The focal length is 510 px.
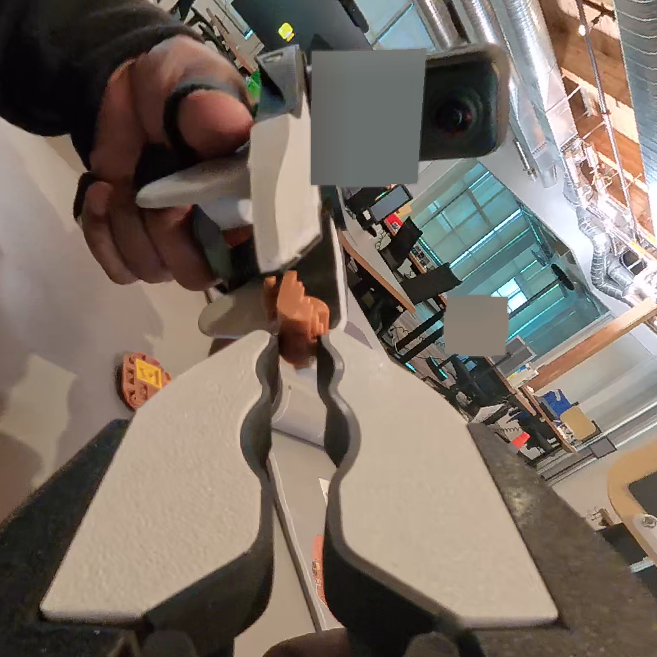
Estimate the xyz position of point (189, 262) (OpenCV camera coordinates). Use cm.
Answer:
(-6.2, -2.7, 22.3)

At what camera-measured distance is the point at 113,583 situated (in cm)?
6.2

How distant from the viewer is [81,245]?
0.325 m

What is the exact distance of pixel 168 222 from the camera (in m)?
0.216

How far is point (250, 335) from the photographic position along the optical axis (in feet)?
0.395

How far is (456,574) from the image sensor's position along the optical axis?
67mm

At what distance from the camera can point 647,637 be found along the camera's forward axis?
6.1cm

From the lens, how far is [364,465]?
8.4cm

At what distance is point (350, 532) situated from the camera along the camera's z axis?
0.072m

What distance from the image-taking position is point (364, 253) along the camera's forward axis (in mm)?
2779
